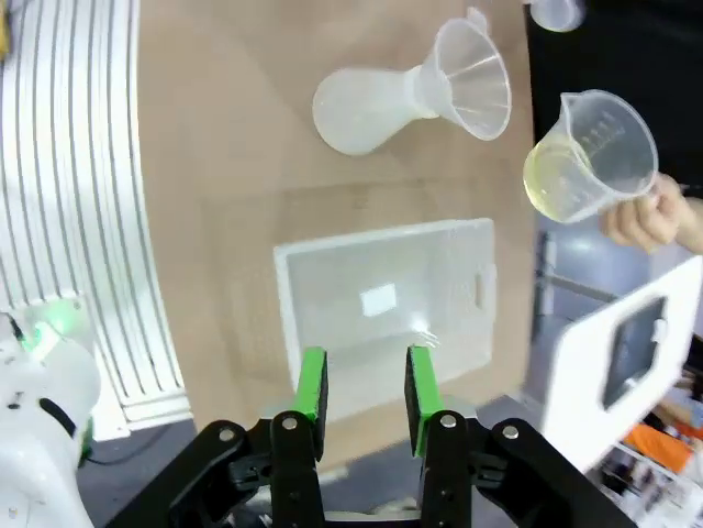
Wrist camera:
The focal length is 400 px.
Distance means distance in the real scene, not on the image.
Distance, the spot at pixel x=347, y=147 to the spot at pixel x=345, y=249?
0.127 m

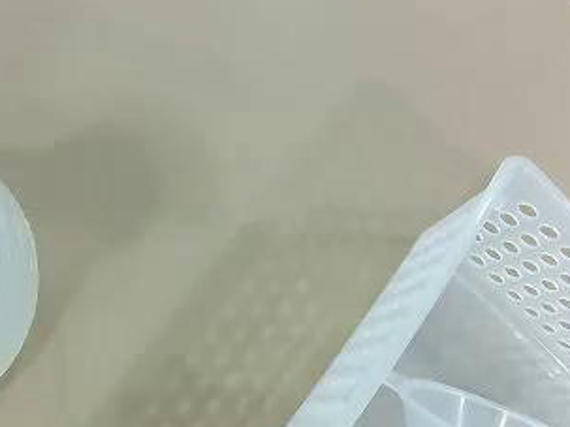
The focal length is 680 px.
Distance, the spot at pixel x=217, y=74 to the spot at pixel x=53, y=296?
0.116 m

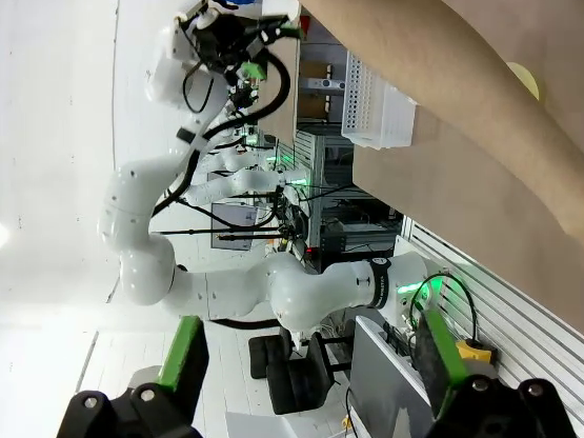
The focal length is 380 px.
Distance, the spot at pixel x=317, y=234 to the spot at pixel x=134, y=36?
3.684 m

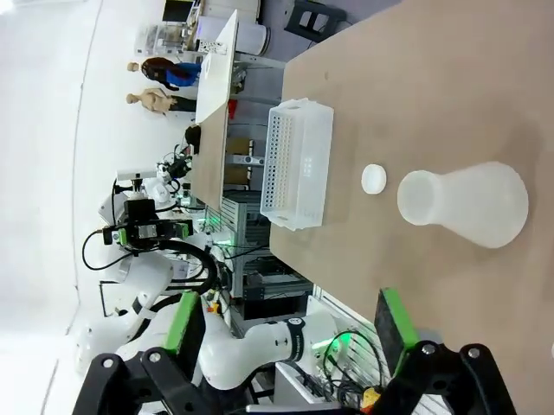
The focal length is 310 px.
Distance, the spot at pixel x=415, y=357 to the spot at pixel x=518, y=294?
0.317 m

